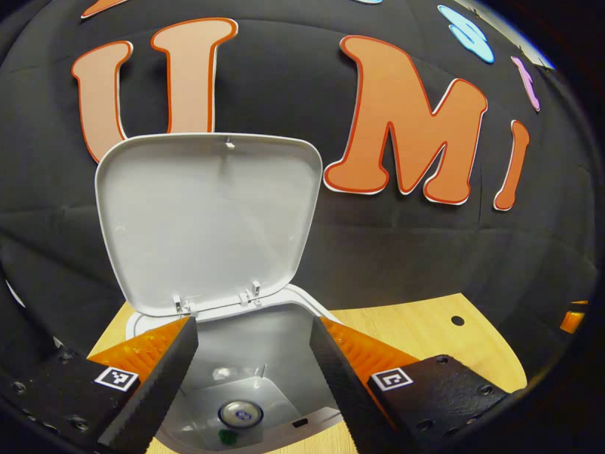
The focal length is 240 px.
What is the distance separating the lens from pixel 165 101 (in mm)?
258

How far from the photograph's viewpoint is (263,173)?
20.3 centimetres

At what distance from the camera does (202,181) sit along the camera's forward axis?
6.76 inches

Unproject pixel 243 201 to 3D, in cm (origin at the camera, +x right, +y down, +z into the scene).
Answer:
(-5.2, -2.6, 20.4)

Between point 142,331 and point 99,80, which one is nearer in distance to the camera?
point 142,331

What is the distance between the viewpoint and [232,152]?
175mm

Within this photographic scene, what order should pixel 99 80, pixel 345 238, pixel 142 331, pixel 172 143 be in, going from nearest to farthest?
pixel 172 143 → pixel 142 331 → pixel 99 80 → pixel 345 238

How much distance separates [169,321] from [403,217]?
0.45 m

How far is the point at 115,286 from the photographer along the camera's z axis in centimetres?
46.7

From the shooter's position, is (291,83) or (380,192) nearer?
(291,83)

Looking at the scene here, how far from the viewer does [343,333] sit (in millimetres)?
125

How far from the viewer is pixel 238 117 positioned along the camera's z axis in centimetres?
29.5

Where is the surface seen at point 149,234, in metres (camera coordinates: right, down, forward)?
(-0.121, 0.007, 0.162)

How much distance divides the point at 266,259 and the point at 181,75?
30.6cm

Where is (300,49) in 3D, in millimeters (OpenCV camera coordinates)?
(16, -289, 256)

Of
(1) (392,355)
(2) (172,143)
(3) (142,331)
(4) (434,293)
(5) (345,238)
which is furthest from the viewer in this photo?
(4) (434,293)

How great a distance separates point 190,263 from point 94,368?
15.8cm

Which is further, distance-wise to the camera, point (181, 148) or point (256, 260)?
point (256, 260)

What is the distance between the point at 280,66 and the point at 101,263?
0.58 meters

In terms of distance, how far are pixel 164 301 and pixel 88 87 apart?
1.352 ft

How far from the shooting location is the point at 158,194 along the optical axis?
0.499 ft

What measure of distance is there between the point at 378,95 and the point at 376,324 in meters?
0.62

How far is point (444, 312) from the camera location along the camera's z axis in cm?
66.0
